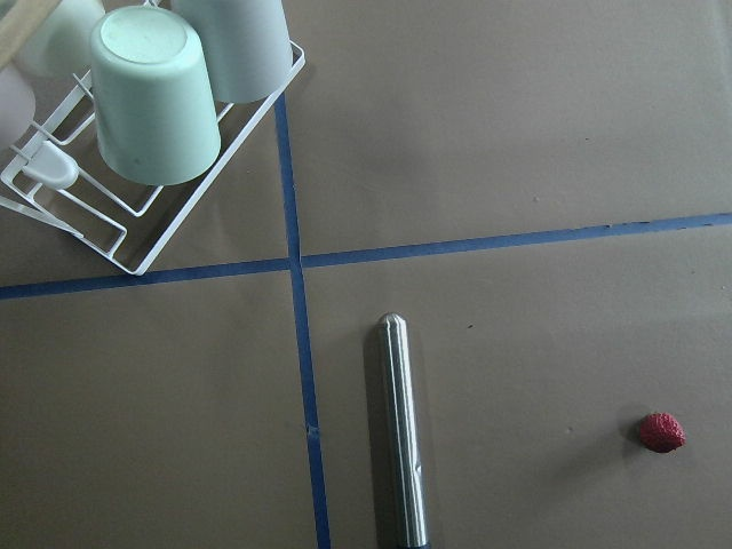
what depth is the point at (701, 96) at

I'd say 46.7 cm.

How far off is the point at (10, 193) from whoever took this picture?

The point at (10, 193) sits about 41.9 cm away.

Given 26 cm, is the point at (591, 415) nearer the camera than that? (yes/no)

no

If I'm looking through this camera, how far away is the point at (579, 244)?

Estimated at 44.6 cm.

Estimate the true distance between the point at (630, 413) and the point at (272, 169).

About 35.3 cm, straight-line.

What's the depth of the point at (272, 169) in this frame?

About 43.5 cm from the camera.

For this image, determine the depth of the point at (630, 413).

43.3 cm or so.

